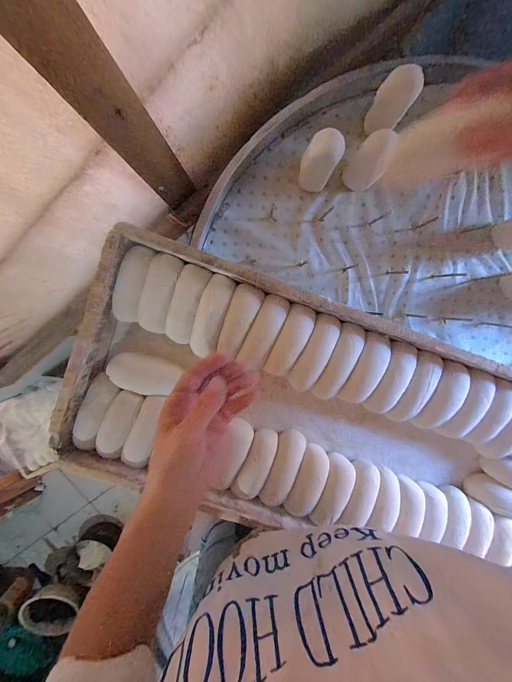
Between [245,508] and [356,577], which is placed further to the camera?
[245,508]

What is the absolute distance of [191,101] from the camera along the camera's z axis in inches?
13.45

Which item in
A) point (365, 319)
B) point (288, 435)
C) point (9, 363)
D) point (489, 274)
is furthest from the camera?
point (9, 363)

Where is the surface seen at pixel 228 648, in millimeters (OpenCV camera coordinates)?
(-21, 230, 197)

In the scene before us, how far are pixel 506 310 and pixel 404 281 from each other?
0.591 feet

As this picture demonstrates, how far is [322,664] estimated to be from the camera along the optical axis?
0.184 m

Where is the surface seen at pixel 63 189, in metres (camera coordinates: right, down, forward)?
(-0.231, -0.182, 0.317)

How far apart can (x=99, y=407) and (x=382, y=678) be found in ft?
1.121

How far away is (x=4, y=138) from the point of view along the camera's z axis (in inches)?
9.40

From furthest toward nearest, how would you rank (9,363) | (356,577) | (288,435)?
(9,363) > (288,435) > (356,577)

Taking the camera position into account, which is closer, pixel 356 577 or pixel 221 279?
pixel 356 577

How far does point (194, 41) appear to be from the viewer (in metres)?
0.287

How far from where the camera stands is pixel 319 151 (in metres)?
0.330

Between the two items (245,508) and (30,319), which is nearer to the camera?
(245,508)

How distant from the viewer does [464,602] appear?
170 millimetres

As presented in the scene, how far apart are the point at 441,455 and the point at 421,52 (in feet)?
2.928

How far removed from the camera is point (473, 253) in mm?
424

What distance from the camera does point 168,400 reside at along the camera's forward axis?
263mm

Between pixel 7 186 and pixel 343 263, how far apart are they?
1.397 feet

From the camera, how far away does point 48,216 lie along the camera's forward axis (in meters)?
0.330

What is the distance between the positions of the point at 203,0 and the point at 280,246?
0.868 feet

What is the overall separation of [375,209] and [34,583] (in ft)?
7.072

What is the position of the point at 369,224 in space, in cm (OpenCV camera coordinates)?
(17.9, -18.4, 41.8)
